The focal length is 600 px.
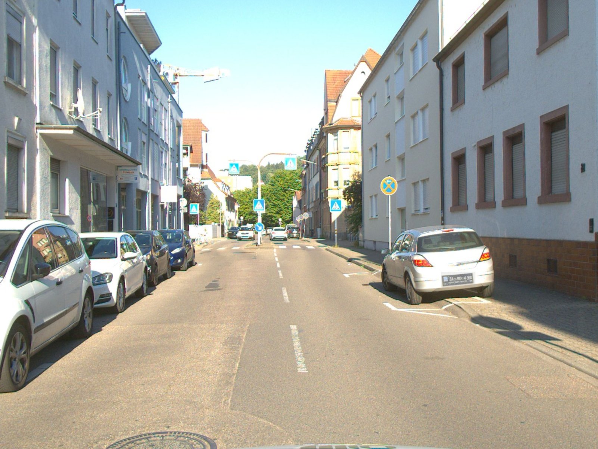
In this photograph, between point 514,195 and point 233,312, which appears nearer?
point 233,312

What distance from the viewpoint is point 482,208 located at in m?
16.8

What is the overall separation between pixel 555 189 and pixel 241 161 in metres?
36.1

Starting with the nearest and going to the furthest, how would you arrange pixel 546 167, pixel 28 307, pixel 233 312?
1. pixel 28 307
2. pixel 233 312
3. pixel 546 167

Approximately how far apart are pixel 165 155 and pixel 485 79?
95.8 feet

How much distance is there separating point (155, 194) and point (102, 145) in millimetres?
16836

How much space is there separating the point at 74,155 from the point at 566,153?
15541mm

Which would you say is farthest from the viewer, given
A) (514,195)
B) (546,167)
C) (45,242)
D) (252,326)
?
(514,195)

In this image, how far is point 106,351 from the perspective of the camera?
7.72 m

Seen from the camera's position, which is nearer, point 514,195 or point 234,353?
point 234,353

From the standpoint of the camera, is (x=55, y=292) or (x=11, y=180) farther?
(x=11, y=180)

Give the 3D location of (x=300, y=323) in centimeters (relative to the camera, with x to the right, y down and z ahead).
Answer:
(2, 151, 964)

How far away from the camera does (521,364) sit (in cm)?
679

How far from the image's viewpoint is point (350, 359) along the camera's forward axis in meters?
7.11

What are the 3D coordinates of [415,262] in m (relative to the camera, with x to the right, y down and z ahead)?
(2.29, 0.71, 11.73)

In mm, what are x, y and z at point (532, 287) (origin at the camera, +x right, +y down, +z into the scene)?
(5199, 1343, 13293)

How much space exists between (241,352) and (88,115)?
57.0 ft

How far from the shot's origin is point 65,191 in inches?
790

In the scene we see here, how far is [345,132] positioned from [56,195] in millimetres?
41624

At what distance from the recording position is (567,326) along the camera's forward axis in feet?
30.1

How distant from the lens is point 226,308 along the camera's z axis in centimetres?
1146

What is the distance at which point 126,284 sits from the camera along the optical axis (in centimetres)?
1170

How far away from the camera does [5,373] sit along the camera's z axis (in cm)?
564
